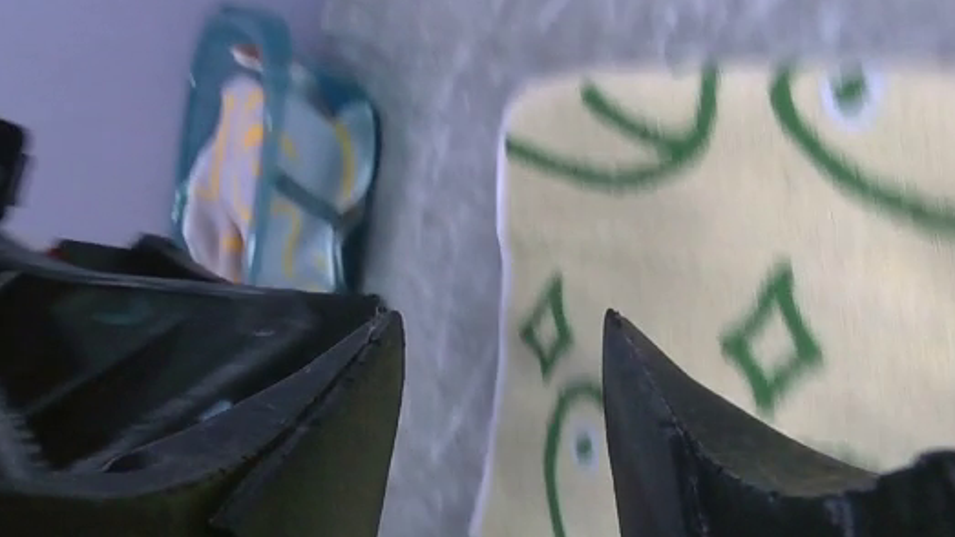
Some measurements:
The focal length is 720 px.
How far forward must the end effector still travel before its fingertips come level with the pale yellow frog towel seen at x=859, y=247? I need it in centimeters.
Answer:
5
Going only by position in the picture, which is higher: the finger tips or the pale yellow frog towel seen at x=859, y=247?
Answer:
the pale yellow frog towel seen at x=859, y=247
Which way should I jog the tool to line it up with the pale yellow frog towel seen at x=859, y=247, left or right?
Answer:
right
